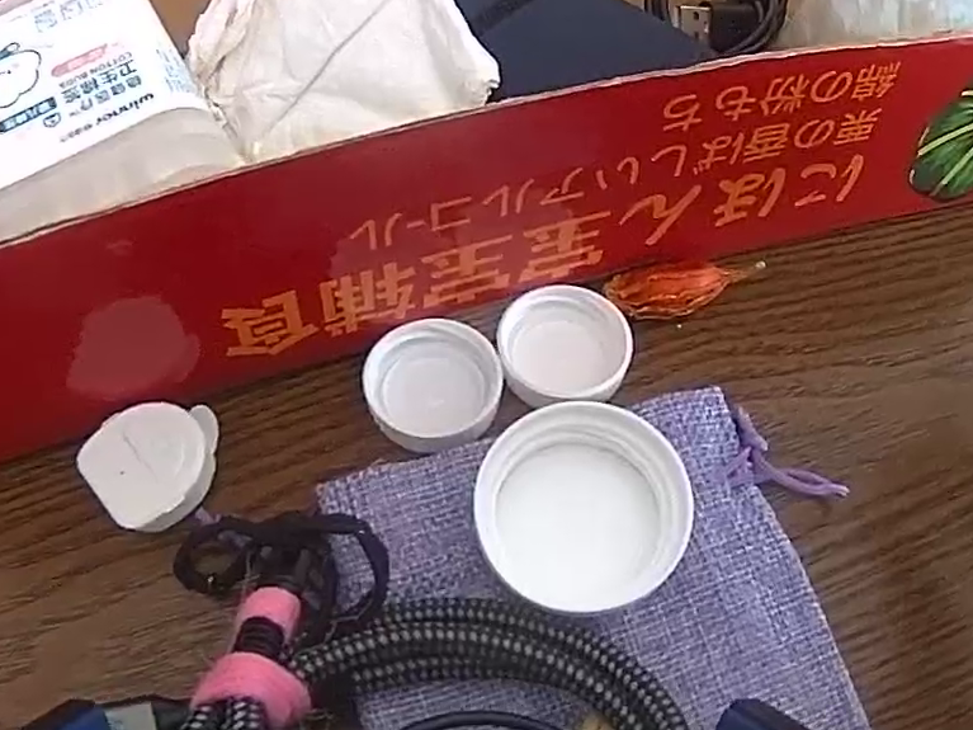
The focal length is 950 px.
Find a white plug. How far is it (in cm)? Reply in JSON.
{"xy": [149, 467], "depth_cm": 19.7}
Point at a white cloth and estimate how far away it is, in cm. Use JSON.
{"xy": [333, 10], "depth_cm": 22.8}
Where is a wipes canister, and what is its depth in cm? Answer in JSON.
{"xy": [66, 99], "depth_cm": 19.7}
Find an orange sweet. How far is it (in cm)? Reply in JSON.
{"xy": [662, 290], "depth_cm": 20.9}
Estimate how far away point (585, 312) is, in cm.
21.0
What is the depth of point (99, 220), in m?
0.151
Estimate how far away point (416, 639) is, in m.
0.165
